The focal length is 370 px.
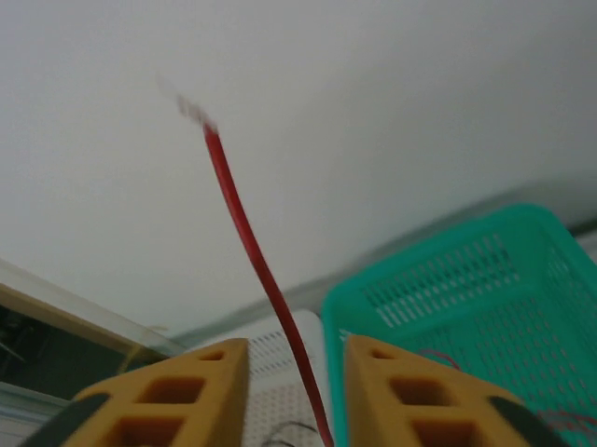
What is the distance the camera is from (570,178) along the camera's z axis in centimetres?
40.7

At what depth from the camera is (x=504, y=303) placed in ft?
1.385

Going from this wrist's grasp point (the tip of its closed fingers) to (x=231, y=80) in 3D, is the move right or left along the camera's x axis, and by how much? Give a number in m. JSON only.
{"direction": "left", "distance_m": 0.058}

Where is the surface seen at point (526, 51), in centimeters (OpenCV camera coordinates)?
(19.4, -14.3, 30.7)

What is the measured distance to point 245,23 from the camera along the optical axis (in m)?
0.291

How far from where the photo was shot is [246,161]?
39.2 cm

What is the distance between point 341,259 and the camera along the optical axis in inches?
20.46

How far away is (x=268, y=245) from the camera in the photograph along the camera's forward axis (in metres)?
0.498

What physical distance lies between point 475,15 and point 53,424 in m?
0.349

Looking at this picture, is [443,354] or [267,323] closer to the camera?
[443,354]

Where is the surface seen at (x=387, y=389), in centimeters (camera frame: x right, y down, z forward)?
(1.7, 3.1, 6.7)

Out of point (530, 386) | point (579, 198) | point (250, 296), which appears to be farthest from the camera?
point (250, 296)

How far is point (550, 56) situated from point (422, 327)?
1.048 ft

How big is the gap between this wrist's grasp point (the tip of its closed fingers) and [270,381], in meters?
0.499

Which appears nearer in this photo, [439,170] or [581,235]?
[439,170]

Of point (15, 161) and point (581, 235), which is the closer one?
point (15, 161)

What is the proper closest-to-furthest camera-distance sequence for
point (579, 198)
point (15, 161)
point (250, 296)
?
point (15, 161) < point (579, 198) < point (250, 296)

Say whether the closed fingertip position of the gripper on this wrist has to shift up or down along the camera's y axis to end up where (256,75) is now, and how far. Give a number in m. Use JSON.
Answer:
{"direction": "up", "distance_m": 0.162}

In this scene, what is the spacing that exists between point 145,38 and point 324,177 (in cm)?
21.4

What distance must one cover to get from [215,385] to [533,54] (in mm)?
366

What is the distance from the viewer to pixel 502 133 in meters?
0.366

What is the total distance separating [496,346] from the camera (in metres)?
0.401

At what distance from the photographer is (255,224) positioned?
0.467 m

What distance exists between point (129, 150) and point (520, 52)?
14.94 inches

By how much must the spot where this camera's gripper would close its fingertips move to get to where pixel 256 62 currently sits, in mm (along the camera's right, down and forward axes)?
(-34, -170, 220)

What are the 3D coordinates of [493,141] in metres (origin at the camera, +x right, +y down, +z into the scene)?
(0.201, -0.082, 0.372)

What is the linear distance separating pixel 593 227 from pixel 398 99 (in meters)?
0.330
